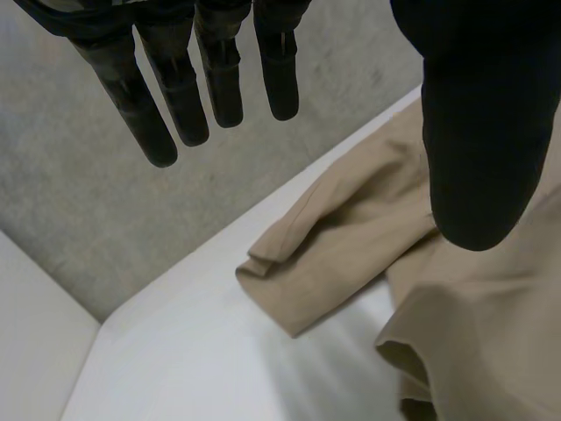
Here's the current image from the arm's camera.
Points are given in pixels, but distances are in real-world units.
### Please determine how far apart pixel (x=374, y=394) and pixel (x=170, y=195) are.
about 22.2 in

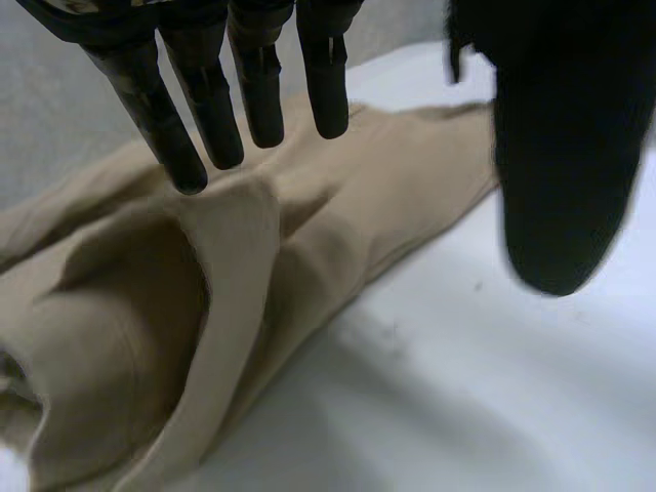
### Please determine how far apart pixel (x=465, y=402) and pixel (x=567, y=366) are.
about 2.5 in

